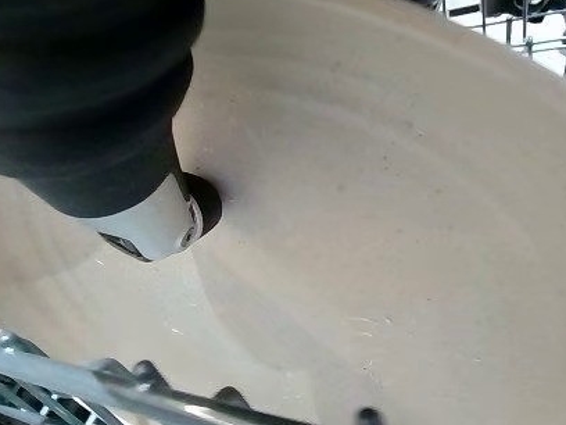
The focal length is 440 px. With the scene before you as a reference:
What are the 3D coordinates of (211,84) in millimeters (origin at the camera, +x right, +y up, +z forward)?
(-18, 31, 107)

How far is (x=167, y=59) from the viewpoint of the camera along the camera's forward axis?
6.6 centimetres

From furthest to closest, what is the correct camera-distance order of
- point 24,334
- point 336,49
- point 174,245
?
point 24,334 → point 174,245 → point 336,49

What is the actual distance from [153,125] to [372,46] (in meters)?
0.041

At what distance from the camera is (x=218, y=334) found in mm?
180

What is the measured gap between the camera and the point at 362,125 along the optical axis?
0.102 metres

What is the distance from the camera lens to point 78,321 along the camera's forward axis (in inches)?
7.18

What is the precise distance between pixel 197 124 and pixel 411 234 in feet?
0.214

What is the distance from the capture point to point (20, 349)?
118 millimetres

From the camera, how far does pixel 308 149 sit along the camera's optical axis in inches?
4.52

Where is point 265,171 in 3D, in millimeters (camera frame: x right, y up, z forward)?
(-5, 12, 126)

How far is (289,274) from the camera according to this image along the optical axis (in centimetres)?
15.1

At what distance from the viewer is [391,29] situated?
74mm

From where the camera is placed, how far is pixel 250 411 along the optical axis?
0.257 feet

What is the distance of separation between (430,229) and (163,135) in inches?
2.89

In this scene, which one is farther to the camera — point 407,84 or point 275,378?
point 275,378

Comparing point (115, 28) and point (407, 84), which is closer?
point (115, 28)

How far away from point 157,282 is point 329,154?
97mm

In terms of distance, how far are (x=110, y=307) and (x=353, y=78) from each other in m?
0.144

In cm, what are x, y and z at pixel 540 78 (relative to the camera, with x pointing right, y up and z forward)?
(4.0, 2.1, 7.3)

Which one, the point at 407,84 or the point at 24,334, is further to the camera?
the point at 24,334

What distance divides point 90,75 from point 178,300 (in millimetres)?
130

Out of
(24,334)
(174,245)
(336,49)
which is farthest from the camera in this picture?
(24,334)
